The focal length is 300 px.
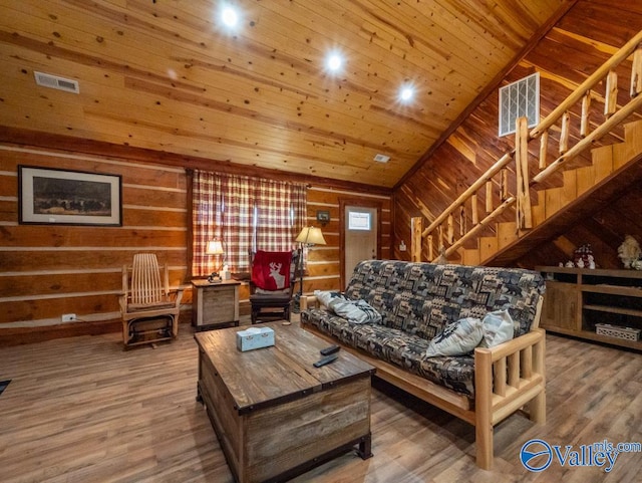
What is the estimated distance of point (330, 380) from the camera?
1.49 meters

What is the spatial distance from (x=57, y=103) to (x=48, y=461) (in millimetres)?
3283

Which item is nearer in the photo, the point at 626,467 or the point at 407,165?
the point at 626,467

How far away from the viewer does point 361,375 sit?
1.58 m

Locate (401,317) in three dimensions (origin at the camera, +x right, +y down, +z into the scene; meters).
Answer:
(0.69, 0.65, 2.59)

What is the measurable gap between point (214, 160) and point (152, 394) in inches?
124

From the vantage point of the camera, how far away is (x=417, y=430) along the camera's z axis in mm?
1877

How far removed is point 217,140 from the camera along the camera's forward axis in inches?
160

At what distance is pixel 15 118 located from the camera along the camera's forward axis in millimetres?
3201

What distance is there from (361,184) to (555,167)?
3.36m

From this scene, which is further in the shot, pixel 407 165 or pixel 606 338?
pixel 407 165

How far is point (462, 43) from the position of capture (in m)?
3.89

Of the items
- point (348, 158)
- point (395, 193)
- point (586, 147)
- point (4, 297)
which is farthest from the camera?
point (395, 193)

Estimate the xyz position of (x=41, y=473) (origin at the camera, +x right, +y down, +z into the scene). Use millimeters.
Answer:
(-1405, 1165, 1525)

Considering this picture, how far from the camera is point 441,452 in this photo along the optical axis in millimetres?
1685

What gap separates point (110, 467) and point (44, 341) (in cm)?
269

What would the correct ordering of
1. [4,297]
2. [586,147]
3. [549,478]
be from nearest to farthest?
1. [549,478]
2. [586,147]
3. [4,297]

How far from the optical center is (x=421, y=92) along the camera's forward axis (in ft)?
14.3

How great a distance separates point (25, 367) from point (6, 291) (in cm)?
107

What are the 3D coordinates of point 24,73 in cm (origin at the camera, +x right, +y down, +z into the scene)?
(-276, -156, 282)

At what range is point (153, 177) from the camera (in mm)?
4004

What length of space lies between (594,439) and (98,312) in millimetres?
4717
